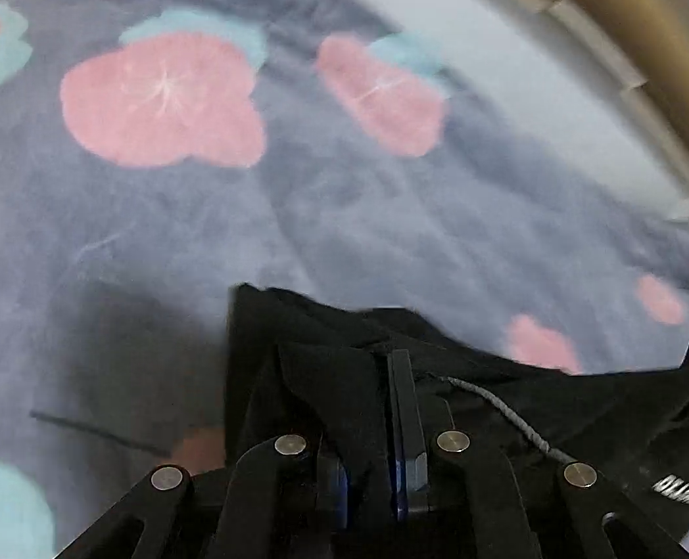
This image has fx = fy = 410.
[request] which one is more distant the spot at (576, 307) or the grey blanket at (119, 236)
[reply] spot at (576, 307)
[request] camera to the spot at (587, 494) distance pls
Report lengths in millimeters.
[reply] 61
[request] Checking: how far is the spot at (70, 98) from my camera right now in millimeters?
[reply] 308
